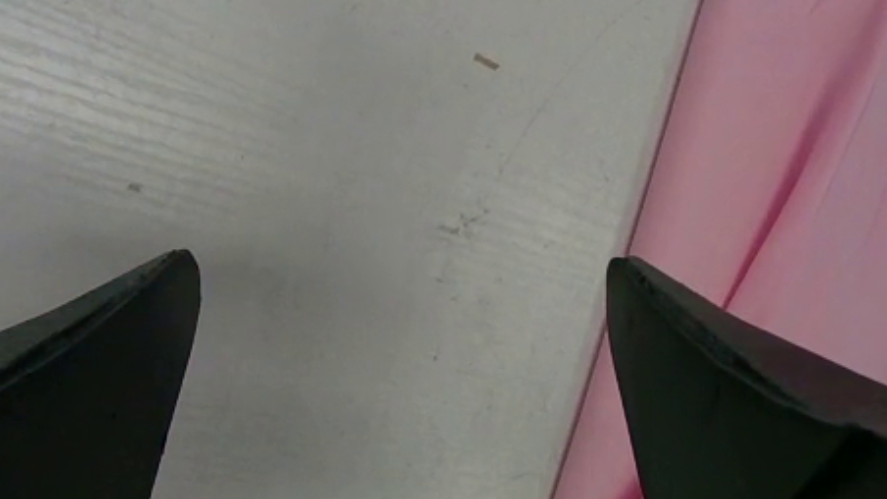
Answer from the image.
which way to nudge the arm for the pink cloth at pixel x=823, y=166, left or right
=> Right
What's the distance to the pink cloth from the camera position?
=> 336 millimetres
